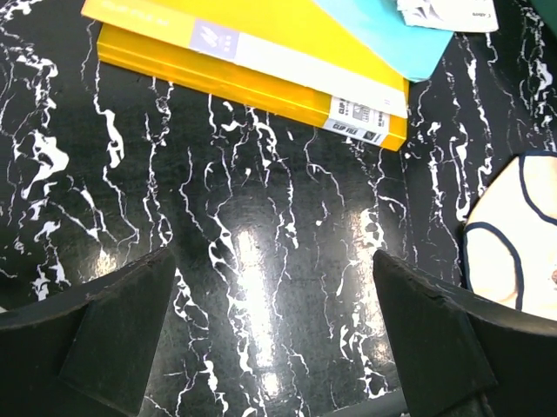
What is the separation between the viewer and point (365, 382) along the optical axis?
0.36 meters

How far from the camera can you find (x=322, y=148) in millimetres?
361

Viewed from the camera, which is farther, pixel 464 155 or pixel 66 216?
pixel 464 155

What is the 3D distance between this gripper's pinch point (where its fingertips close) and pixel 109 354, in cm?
7.6

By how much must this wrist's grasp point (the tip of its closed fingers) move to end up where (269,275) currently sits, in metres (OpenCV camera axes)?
(-0.008, 0.044, 0.188)

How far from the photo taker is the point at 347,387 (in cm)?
35.3

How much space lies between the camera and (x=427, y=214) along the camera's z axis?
0.39 metres

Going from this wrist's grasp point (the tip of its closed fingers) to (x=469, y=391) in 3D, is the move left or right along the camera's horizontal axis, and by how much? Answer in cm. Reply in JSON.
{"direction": "right", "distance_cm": 4.5}

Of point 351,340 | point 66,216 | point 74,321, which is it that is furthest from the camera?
point 351,340

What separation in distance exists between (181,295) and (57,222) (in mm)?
124

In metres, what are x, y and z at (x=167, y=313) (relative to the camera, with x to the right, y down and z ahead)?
(-0.102, 0.093, 0.308)

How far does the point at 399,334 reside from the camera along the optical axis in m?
0.12

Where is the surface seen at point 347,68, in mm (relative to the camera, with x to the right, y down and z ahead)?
(70, -149, 350)

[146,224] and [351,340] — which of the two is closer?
[146,224]

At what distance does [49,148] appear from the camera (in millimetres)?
289

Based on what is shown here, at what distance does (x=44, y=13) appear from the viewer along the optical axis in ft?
0.97

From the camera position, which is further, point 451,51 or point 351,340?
point 451,51

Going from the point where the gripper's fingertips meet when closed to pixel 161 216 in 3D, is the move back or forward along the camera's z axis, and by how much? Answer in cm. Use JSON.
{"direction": "forward", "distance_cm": 16.2}

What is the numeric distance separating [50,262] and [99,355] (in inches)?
9.79

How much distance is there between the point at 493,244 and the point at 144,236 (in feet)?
1.32

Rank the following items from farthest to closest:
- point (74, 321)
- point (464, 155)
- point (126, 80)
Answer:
point (464, 155) → point (126, 80) → point (74, 321)

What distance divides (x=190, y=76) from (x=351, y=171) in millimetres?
189

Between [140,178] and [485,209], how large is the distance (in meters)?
0.40

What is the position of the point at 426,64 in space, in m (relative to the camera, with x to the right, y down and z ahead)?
(0.171, -0.172, 0.393)

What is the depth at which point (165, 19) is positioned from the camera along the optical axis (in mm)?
294

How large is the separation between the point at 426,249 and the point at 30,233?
39.4 cm

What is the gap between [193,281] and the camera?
31.6cm
